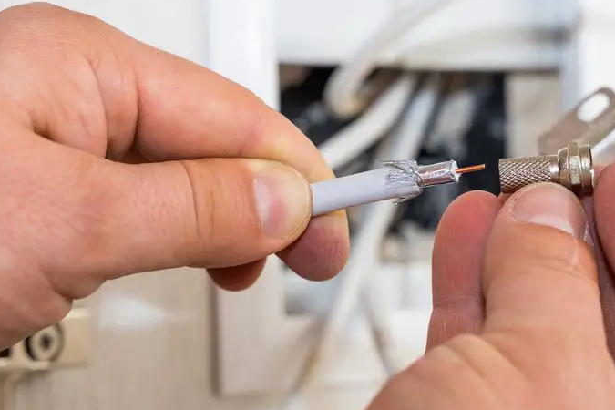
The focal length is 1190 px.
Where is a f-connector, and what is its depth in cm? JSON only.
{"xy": [550, 170], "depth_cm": 25.5}
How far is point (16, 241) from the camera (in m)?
0.237
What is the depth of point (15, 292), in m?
0.242
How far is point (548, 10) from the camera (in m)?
0.379
